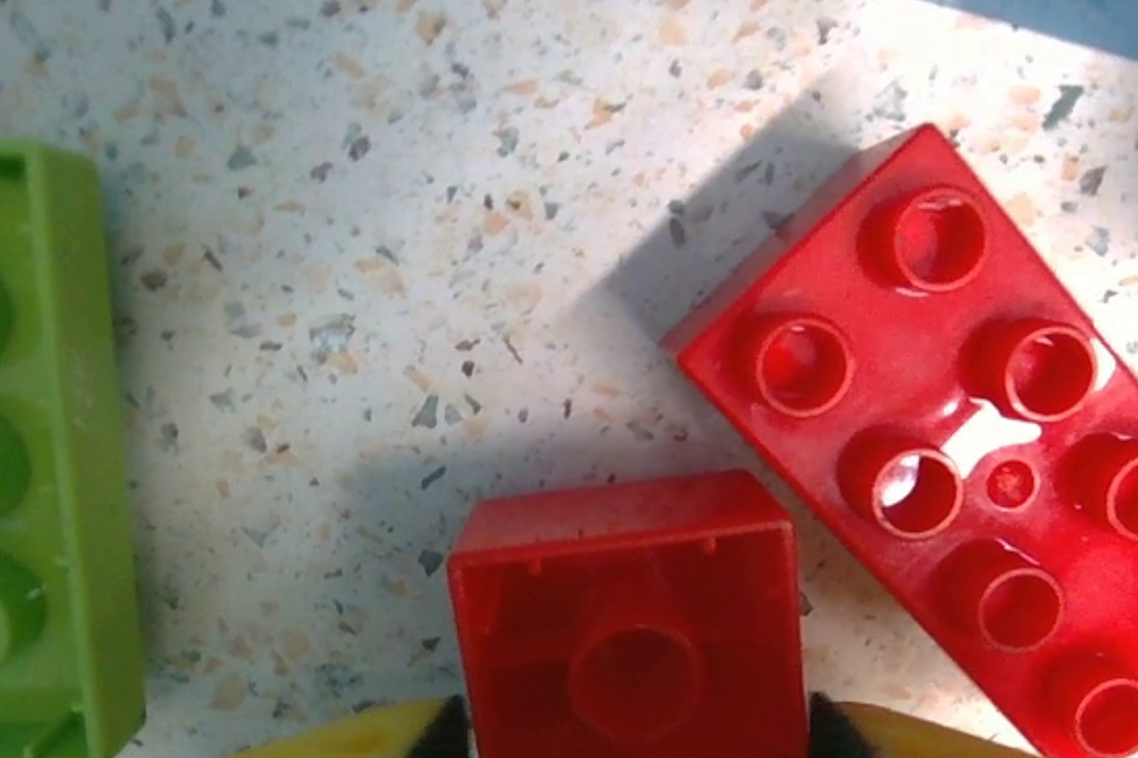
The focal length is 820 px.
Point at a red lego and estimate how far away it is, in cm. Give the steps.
Pixel: (898, 349)
Endpoints: (864, 561), (1116, 355)
Span in the image = sqrt((1116 - 864)**2 + (561 - 355)**2) = 325 px
Physical span ~ 3.1 cm
Depth = focal length * physical span / span in the image = 820 * 3.1 / 325 = 7.8 cm
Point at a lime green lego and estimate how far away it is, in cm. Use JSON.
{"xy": [49, 617], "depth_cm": 8.9}
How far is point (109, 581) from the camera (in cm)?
8.7
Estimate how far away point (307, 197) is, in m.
0.088
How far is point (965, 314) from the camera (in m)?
0.075
